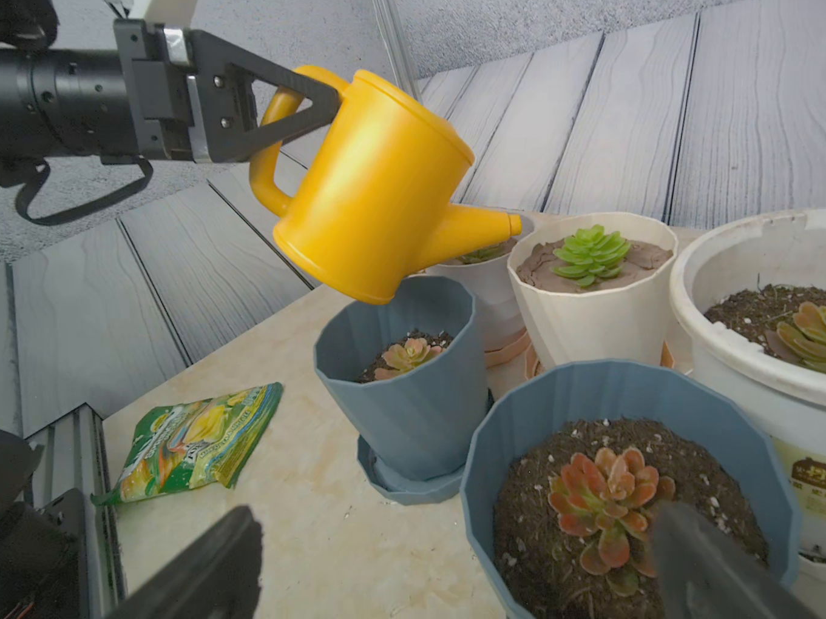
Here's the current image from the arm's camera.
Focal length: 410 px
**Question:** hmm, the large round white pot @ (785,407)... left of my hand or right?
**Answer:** right

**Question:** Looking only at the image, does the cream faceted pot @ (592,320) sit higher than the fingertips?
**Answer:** yes

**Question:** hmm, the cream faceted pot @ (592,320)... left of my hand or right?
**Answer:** right

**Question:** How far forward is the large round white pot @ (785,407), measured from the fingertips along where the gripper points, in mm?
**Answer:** approximately 82 millimetres

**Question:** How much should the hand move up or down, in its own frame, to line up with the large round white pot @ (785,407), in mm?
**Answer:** 45 millimetres down

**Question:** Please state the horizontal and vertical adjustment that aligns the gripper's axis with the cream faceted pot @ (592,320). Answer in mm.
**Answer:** 92 millimetres right; 69 millimetres down

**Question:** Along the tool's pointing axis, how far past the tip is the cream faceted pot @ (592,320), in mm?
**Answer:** approximately 190 millimetres

